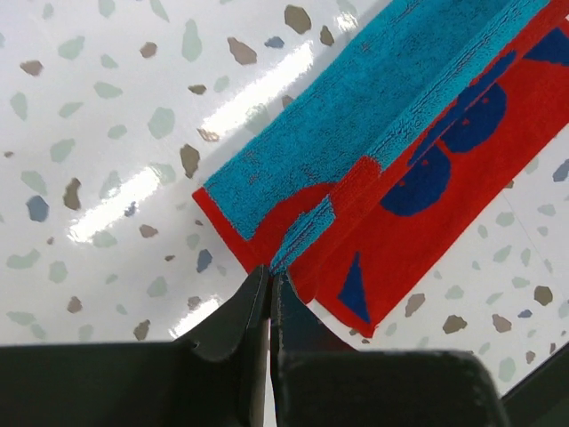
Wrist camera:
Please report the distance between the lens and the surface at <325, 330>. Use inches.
3 in
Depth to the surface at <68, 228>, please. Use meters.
0.21 m
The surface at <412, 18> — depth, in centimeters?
21 cm
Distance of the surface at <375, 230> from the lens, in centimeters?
24 cm
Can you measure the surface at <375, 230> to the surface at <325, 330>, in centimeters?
16 cm
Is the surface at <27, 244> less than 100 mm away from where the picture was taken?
no
